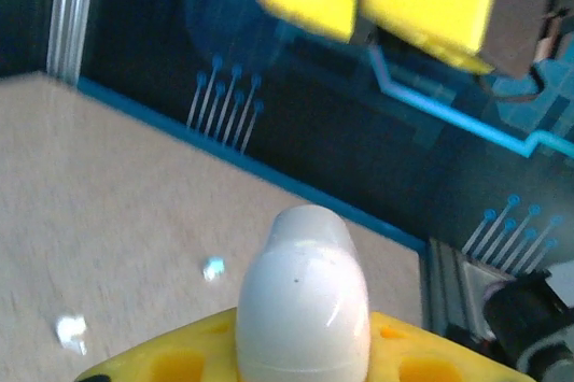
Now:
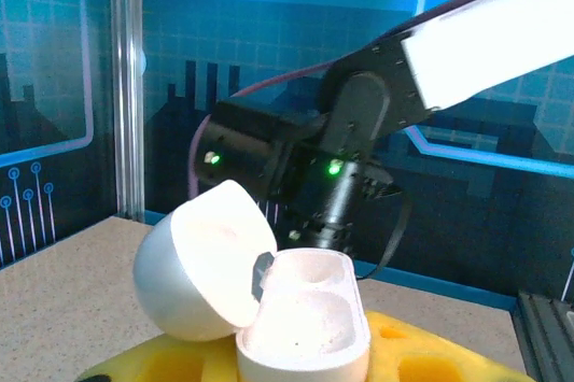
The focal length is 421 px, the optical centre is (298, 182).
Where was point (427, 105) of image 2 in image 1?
moved
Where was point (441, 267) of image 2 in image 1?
[368, 202]
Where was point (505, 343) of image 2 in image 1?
[409, 279]
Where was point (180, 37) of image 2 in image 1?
out of view
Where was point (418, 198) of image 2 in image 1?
[366, 133]
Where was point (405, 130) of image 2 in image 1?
[372, 63]
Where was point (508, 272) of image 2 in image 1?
[426, 219]
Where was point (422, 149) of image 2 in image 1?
[384, 86]
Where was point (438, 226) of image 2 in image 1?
[377, 164]
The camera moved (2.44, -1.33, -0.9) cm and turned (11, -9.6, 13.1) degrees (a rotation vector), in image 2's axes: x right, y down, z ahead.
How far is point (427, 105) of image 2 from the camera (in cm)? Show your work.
Match in image 1: it moved, so can't triangulate
Depth ~ 26.8 cm
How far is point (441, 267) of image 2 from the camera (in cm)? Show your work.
Match in image 1: (368, 202)
Lens distortion: small
Corrected for the turn = (368, 202) rotated by (-11, 9.6, -13.1) degrees = (458, 261)
Shift in x = 458 - 441 = 17 px
Pixels from centre = 458 - 298 = 160 px
Depth = (focal length * move right - pixels from centre * move ahead) / shift = (421 * 2.44 - 160 * (-0.9)) / 17 = (1027.24 - (-144)) / 17 = 1171.24 / 17 = 68.9 cm
